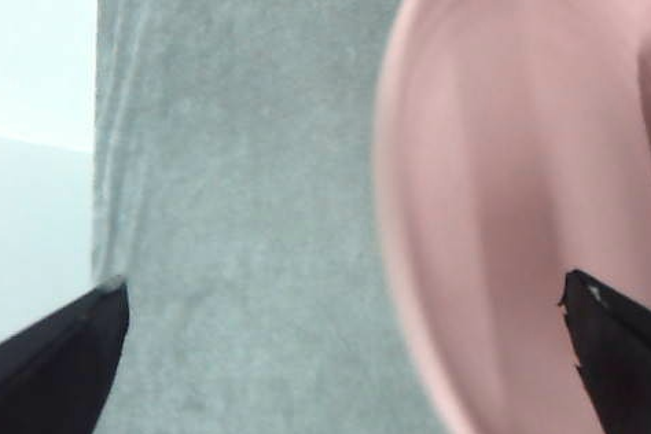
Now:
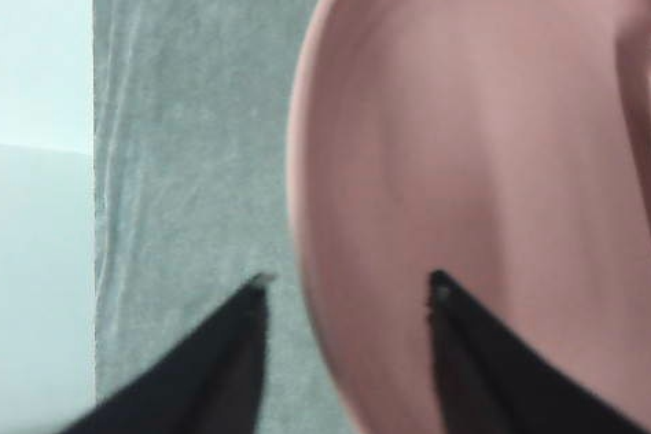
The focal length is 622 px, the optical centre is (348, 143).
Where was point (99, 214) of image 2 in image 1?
[98, 206]
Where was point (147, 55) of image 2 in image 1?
[155, 50]
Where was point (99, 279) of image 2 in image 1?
[96, 269]
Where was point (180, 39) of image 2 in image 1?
[190, 36]
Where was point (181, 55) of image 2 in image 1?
[191, 52]
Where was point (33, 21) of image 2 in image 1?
[35, 11]
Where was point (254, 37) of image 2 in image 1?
[268, 38]
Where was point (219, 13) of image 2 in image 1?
[232, 12]
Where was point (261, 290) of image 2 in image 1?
on the gripper
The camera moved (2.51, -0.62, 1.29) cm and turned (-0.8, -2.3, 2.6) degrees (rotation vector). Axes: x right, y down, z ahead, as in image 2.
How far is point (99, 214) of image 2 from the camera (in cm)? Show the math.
In image 1: (98, 206)
Lens distortion: small
With the camera's turn undone = (98, 206) rotated by (0.8, 2.3, -2.6) degrees = (130, 207)
Disparity in x = 130 − 99 = 31 px
Pixels from centre = 130 − 348 = -218 px
Depth = (focal length × move right − pixels from centre × move ahead) ÷ disparity = (622 × 2.51 − (-218) × 1.29) ÷ 31 = (1561.22 − (-281.22)) ÷ 31 = 1842.44 ÷ 31 = 59.4 cm
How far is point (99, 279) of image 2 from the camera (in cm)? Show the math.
In image 1: (96, 269)
Lens distortion: small
With the camera's turn undone = (96, 269) rotated by (0.8, 2.3, -2.6) degrees = (131, 269)
Disparity in x = 131 − 99 = 32 px
Pixels from centre = 131 − 348 = -217 px
Depth = (focal length × move right − pixels from centre × move ahead) ÷ disparity = (622 × 2.51 − (-217) × 1.29) ÷ 32 = (1561.22 − (-279.93)) ÷ 32 = 1841.15 ÷ 32 = 57.5 cm
